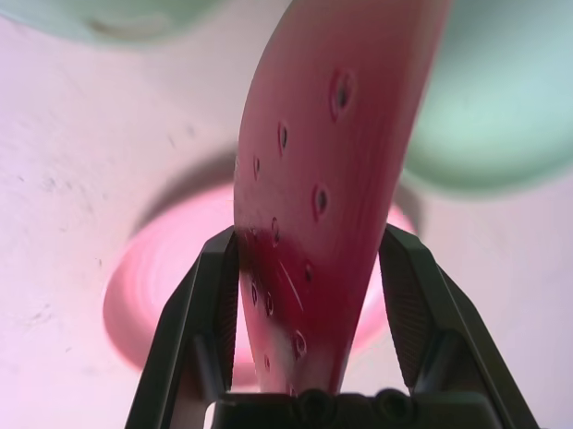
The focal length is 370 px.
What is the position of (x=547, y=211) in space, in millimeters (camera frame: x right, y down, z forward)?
(178, -2, 249)

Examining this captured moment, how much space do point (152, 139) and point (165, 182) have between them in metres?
0.02

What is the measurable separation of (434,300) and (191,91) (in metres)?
0.13

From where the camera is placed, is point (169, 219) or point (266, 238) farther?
point (169, 219)

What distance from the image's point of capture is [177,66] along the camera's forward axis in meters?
0.16

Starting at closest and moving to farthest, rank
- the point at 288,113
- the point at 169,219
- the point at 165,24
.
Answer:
the point at 288,113
the point at 165,24
the point at 169,219

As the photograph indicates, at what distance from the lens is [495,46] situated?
17.4 centimetres

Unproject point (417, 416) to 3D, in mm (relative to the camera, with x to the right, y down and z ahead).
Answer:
(21, 33, 59)

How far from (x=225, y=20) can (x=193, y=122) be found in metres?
0.05

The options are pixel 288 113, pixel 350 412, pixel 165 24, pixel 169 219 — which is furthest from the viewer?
pixel 169 219

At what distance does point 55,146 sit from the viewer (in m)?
0.16

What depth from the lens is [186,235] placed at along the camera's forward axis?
0.673ft

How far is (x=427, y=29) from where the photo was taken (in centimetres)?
5.8

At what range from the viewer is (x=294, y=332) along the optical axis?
96 millimetres

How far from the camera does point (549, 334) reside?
14.06 inches

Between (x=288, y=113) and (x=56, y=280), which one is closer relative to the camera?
(x=288, y=113)

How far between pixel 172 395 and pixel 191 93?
0.439 feet

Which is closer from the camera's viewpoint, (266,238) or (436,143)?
(266,238)

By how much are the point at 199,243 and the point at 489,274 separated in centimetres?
22.1

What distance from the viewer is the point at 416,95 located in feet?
0.20

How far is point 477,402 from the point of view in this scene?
62 millimetres

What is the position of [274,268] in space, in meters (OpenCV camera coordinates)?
(-0.004, 0.015, 0.103)

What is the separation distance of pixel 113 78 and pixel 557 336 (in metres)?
0.44
